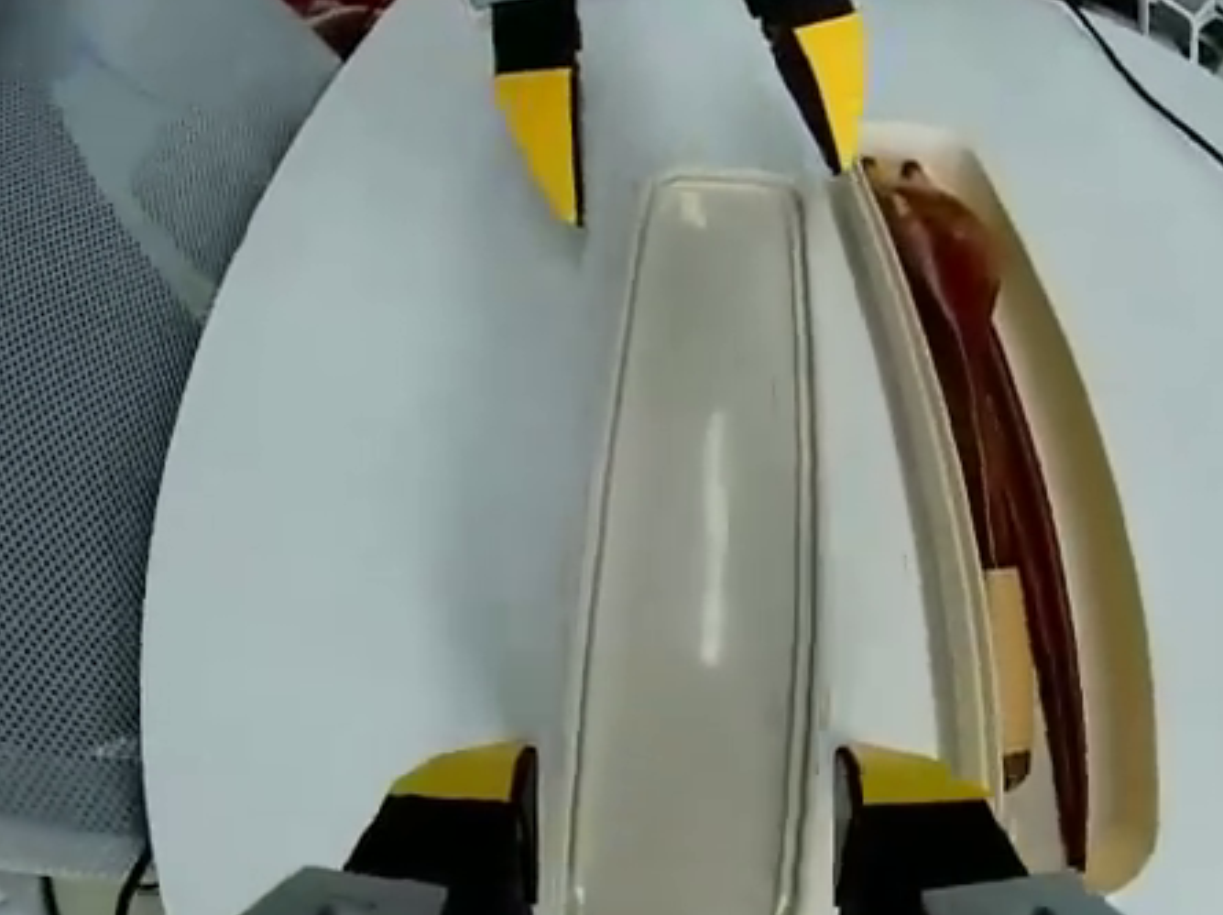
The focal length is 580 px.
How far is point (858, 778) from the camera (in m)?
0.086
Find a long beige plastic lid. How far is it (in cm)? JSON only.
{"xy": [688, 737], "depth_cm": 12.3}
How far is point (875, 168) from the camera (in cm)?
17.3
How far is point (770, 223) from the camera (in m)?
0.175
